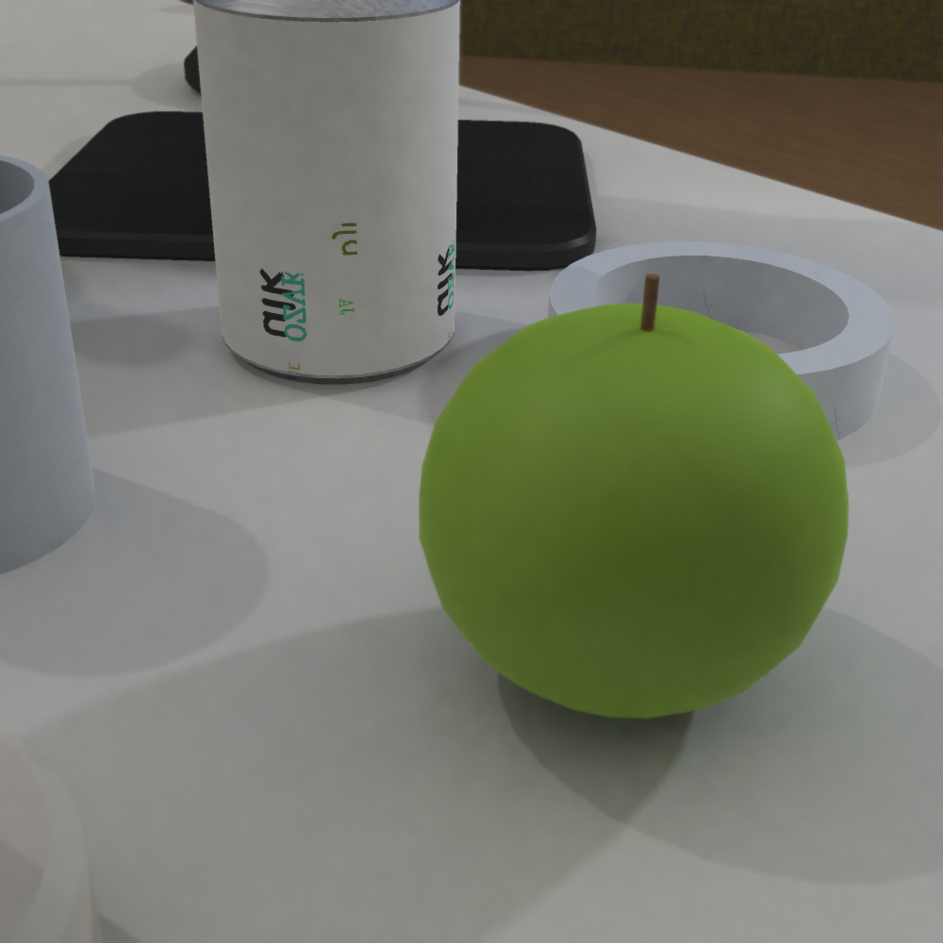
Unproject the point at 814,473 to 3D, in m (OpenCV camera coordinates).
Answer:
(0.060, 0.000, 0.220)

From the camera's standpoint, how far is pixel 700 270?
41.3 centimetres

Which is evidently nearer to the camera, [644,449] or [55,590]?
[644,449]

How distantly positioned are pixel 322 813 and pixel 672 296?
0.794 feet

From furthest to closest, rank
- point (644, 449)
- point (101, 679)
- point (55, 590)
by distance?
point (55, 590)
point (101, 679)
point (644, 449)

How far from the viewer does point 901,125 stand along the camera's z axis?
10.282ft

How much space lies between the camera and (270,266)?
14.11 inches

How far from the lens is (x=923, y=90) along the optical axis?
345.9 centimetres

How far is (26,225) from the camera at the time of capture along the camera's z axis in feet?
0.876

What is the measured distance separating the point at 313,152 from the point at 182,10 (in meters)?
0.589

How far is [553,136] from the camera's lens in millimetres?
578

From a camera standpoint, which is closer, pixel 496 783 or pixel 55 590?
pixel 496 783

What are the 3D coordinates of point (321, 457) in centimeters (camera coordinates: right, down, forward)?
(-4.1, -0.4, 34.0)

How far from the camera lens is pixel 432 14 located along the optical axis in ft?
1.098

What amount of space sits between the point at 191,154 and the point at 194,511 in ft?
0.900

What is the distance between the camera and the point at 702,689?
8.85 inches

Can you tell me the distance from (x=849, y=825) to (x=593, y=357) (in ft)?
0.318

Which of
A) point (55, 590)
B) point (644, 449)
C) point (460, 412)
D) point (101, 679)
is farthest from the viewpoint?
point (55, 590)

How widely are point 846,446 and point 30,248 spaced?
21.9cm

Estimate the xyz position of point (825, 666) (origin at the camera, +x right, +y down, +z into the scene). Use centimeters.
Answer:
(7.5, 4.1, 26.9)

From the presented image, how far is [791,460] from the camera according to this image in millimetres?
217

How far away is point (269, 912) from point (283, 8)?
0.222m
